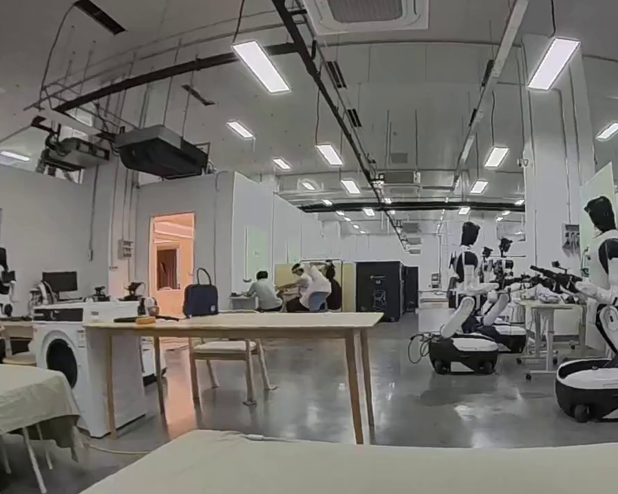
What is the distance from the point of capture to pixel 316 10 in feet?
10.143

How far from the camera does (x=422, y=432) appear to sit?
7.182 feet

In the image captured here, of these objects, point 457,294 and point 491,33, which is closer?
point 457,294

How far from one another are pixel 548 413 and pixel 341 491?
2155 mm

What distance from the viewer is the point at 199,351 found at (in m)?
3.092

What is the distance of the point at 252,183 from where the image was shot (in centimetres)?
794.6

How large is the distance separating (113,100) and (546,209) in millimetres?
8214

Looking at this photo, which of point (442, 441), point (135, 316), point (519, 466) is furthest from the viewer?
point (135, 316)

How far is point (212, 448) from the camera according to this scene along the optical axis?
42.21 inches

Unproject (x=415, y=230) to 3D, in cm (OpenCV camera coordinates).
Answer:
(225.8, -39.0, 822.4)

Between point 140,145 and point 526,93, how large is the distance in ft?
21.050

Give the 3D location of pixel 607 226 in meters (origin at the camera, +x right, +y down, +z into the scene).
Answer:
(1.968, -0.214, 2.105)

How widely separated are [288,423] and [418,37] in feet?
19.986

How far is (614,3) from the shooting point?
367.9 centimetres

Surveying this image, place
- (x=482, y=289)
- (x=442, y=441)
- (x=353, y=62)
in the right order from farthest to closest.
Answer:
(x=353, y=62), (x=482, y=289), (x=442, y=441)

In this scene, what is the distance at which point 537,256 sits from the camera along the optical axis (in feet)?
17.044

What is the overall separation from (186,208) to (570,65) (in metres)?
7.417

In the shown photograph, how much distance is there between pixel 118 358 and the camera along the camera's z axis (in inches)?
95.55

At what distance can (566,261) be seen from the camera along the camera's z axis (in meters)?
4.989

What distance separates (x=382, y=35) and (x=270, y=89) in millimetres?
2485

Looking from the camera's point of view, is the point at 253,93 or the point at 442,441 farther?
the point at 253,93

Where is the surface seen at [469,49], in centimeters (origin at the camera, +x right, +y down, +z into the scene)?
(251.5, -354.6, 593.9)

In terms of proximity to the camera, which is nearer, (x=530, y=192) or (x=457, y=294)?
(x=457, y=294)
